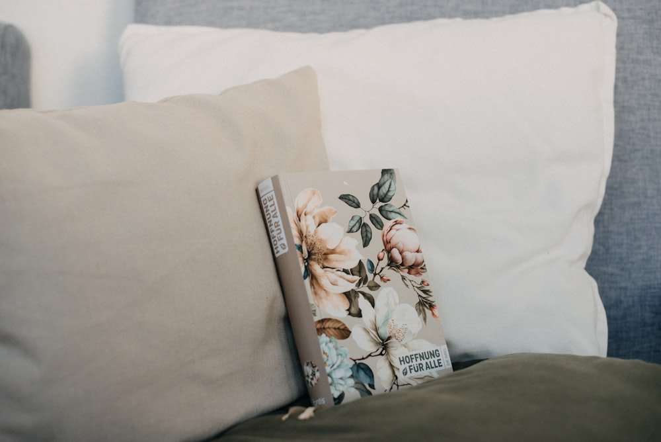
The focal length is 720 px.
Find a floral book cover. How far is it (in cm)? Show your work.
Position in the image: (354, 282)
Opposite edges: (316, 173), (390, 391)
Apparent size = sqrt((390 - 316)^2 + (391 - 173)^2) = 230 px
Physical size: about 20.7 cm
Depth = focal length * physical size / apparent size = 720 * 20.7 / 230 = 64.8 cm
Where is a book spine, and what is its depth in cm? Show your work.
Position in the image: (295, 289)
Opposite edges: (269, 178), (322, 404)
Apparent size = sqrt((322 - 269)^2 + (404 - 178)^2) = 232 px
Physical size: about 20.3 cm
Depth = focal length * physical size / apparent size = 720 * 20.3 / 232 = 63.0 cm
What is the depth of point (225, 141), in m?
0.636
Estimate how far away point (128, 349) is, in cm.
53.9
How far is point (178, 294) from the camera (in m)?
0.566
